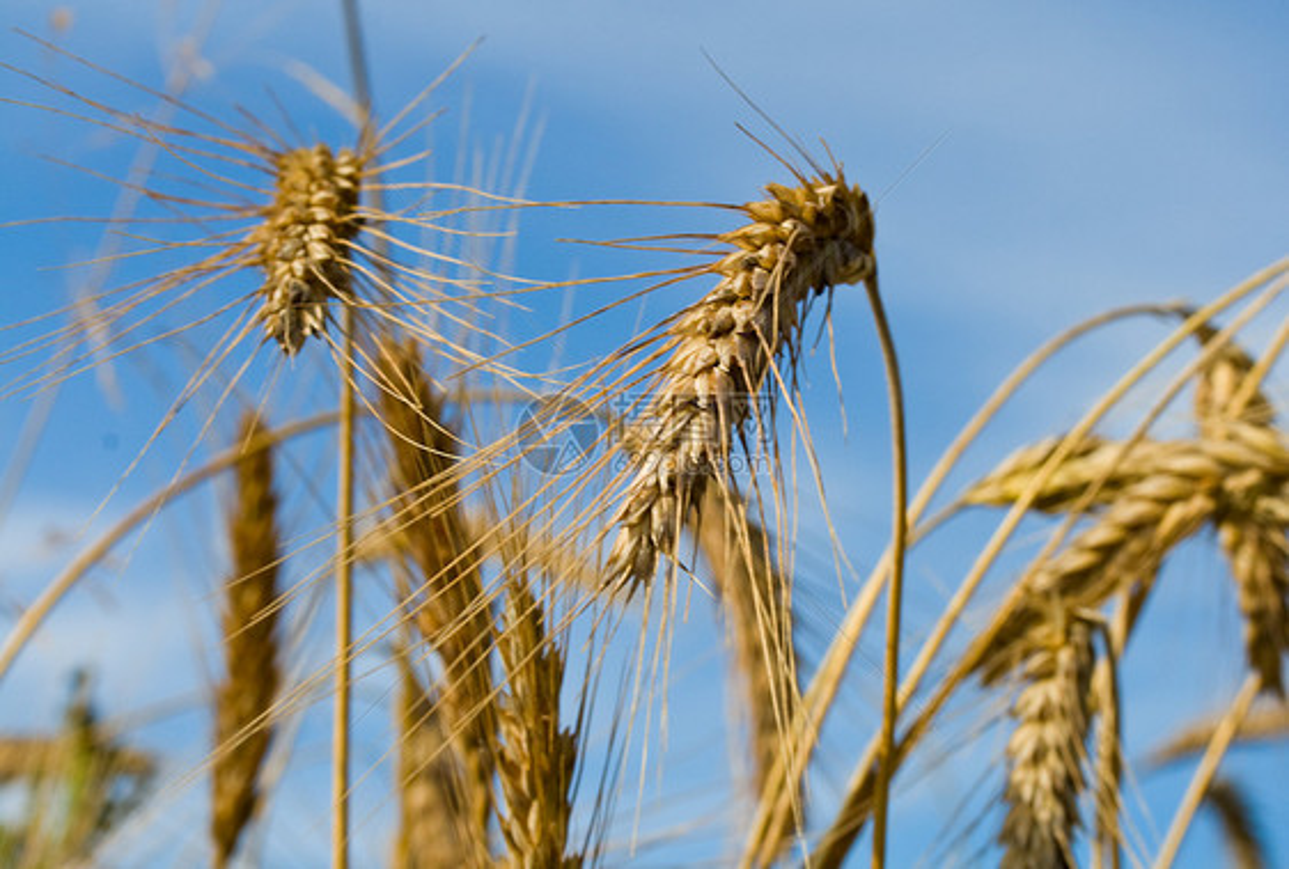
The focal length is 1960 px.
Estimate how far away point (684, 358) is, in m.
0.308
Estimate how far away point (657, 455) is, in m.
0.301
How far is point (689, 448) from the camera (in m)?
0.299
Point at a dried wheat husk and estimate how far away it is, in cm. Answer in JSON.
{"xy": [732, 354], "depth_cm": 30.5}
